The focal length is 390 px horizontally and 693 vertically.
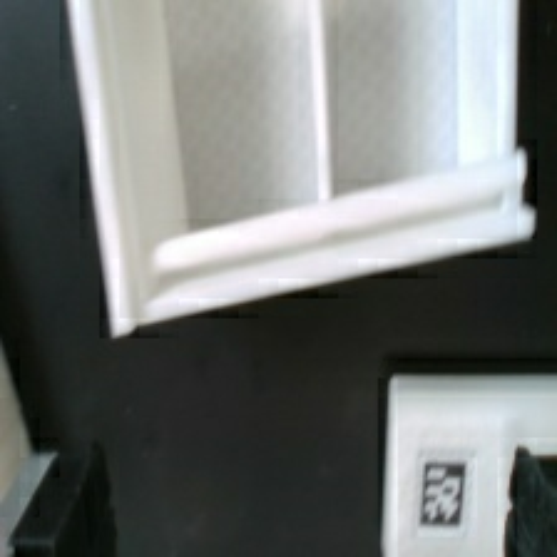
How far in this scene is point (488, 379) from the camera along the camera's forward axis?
0.189 m

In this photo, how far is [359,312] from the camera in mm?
194

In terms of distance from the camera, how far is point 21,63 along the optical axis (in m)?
0.182

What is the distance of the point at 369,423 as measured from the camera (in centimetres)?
20.3

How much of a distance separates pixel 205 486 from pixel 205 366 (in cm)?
3.9

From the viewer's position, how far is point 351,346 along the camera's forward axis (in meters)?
0.197

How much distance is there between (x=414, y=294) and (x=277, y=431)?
0.262 feet

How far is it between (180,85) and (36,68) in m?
0.067

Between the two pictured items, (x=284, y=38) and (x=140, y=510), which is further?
(x=140, y=510)

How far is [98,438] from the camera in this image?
212mm

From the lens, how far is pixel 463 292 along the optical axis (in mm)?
190

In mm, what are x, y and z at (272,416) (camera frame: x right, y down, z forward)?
(-5, 42, 205)

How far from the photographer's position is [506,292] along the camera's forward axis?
18.9cm

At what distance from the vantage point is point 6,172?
0.191 m

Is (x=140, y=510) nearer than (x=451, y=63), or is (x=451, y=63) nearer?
(x=451, y=63)

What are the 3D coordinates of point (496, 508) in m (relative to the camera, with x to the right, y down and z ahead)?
(0.104, 0.064, 0.192)

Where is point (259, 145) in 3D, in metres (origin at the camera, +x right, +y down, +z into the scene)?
(-0.011, -0.034, 0.183)

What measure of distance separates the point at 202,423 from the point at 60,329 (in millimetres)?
77

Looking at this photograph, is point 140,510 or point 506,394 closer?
point 506,394

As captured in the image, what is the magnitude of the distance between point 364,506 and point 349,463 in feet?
0.054

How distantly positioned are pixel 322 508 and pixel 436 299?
0.283 feet
